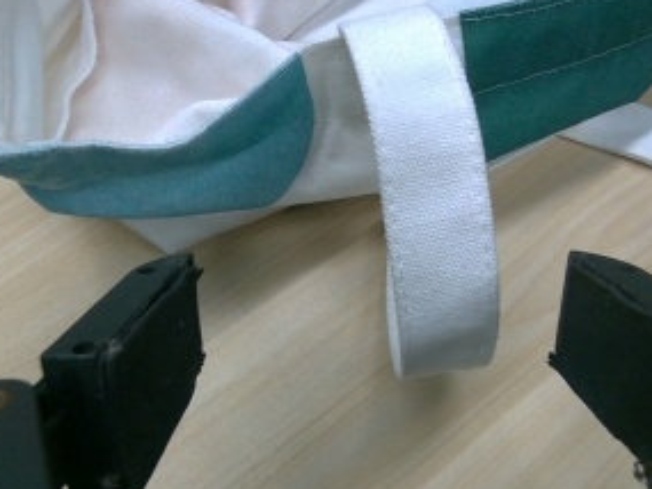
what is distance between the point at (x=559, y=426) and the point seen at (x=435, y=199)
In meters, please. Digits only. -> 0.096
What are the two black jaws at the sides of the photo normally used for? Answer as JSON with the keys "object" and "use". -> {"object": "gripper jaws", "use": "grasping and holding objects"}
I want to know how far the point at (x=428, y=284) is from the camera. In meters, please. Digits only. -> 0.105
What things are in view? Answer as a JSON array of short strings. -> ["white fabric loop", "white and green cloth item", "light wood-look surface", "black gripper fingers"]
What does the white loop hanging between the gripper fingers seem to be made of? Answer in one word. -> Fabric
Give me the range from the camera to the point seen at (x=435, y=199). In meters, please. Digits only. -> 0.102
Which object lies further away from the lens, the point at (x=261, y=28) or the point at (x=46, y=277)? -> point at (x=261, y=28)
